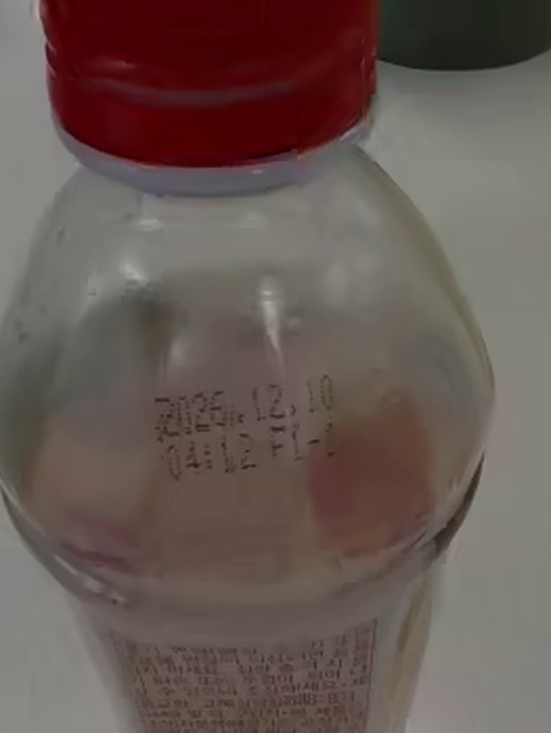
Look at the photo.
> Next: the spot at pixel x=505, y=537 or the spot at pixel x=78, y=564, which is closer to the camera?
The spot at pixel x=78, y=564 is closer.
> how far the spot at pixel x=520, y=654 from the spot at pixel x=244, y=587
16 centimeters
> Compute the depth of the spot at pixel x=547, y=223 in camera coordinates.
Roughly 38 centimeters from the viewpoint.
